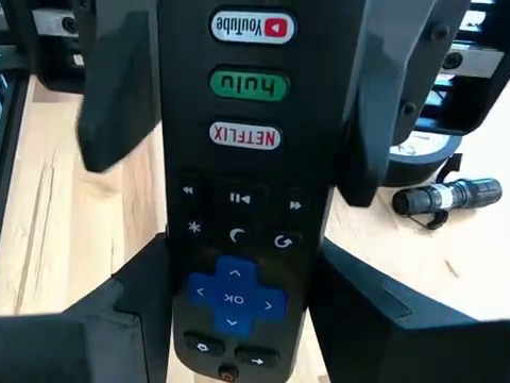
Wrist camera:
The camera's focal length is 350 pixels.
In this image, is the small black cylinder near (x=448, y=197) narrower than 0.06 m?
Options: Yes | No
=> Yes
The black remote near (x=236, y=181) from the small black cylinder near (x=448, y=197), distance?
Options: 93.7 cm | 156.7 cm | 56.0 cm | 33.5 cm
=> 33.5 cm
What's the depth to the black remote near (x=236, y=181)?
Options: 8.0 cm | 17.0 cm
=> 8.0 cm
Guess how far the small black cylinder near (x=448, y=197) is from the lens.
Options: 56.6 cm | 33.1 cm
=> 33.1 cm
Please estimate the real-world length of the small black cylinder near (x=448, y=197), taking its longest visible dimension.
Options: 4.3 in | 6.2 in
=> 4.3 in
